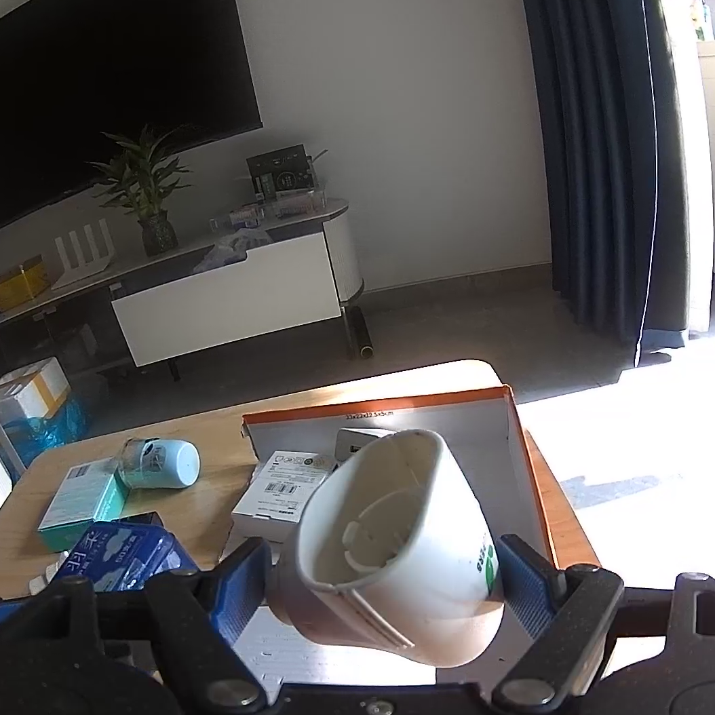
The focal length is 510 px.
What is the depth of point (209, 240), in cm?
129.5
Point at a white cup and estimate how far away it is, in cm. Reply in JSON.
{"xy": [367, 587], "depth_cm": 9.1}
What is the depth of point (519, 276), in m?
1.68
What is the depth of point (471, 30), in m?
1.20
